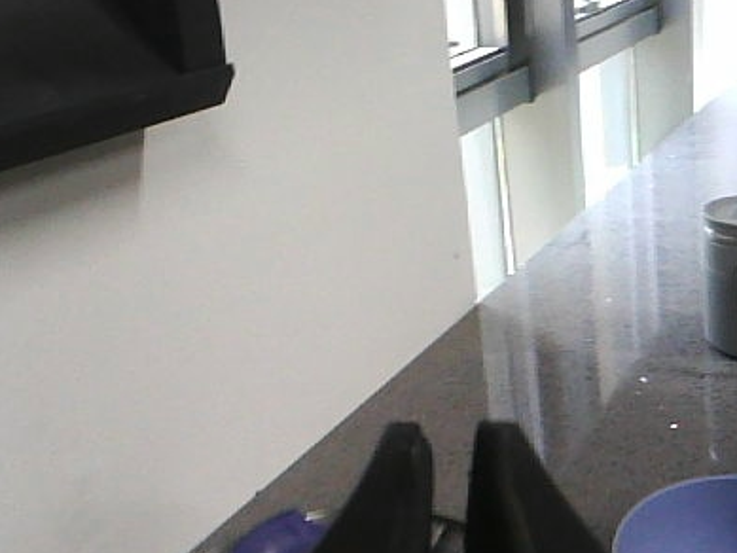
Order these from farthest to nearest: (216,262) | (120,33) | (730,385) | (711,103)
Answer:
1. (711,103)
2. (730,385)
3. (216,262)
4. (120,33)

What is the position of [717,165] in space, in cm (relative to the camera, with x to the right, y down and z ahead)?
(48.2, -15.3, 125.1)

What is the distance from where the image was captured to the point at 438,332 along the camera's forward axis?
879 millimetres

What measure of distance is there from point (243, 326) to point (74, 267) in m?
0.15

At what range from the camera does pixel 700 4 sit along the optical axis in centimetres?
219.5

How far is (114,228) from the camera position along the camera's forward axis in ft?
1.80

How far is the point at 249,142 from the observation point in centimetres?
62.9

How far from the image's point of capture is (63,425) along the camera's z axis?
53.9 centimetres

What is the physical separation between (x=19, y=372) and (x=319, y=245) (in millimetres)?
254

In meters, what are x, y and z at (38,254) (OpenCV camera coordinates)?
(-0.171, -0.012, 0.509)

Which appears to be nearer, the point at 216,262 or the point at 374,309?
the point at 216,262

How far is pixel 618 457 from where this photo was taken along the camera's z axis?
0.68 m

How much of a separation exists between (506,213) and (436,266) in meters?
0.95

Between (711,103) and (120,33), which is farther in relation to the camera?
(711,103)

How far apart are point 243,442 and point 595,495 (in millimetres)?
245

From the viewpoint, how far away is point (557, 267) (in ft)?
3.26

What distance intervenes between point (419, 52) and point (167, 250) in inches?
12.47

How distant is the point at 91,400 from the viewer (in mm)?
553

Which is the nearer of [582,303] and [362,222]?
[362,222]

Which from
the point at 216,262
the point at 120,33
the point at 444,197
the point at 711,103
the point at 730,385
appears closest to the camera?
the point at 120,33

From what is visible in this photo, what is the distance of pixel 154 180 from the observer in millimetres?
567

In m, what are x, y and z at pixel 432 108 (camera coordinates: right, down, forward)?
(0.057, -0.149, 0.821)

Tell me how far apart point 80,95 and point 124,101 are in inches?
0.77
